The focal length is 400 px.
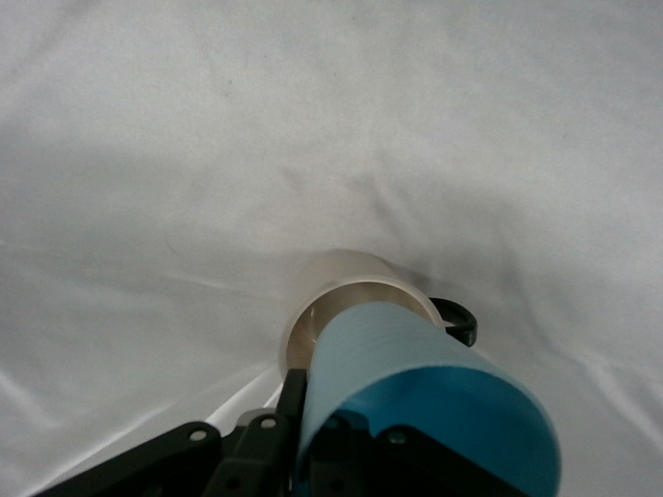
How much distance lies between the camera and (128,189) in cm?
26.8

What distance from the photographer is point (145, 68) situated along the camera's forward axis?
0.833 ft

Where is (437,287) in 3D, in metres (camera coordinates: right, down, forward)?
(0.078, 0.026, 0.304)

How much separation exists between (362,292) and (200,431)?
18.7 centimetres

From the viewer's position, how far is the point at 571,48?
0.907 ft

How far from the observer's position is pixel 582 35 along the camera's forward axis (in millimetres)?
275

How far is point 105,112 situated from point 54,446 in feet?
0.823

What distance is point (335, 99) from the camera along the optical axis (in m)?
0.269

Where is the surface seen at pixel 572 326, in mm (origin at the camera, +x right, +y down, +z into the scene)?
(192, 60, 322)

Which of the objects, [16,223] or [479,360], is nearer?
[479,360]

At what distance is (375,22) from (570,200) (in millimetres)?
191

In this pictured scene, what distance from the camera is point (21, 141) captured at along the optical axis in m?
0.256

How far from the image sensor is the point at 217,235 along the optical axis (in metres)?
0.280

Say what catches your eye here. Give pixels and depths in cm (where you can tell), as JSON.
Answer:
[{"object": "blue cup", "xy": [414, 388], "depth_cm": 19.5}, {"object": "white mug", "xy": [357, 300]}]

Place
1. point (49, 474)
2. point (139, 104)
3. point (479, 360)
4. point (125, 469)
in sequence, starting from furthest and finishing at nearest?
point (49, 474) → point (139, 104) → point (479, 360) → point (125, 469)

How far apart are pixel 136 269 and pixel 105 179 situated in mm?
64

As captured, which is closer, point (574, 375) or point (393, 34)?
point (393, 34)

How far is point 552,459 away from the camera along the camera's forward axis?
0.468 ft
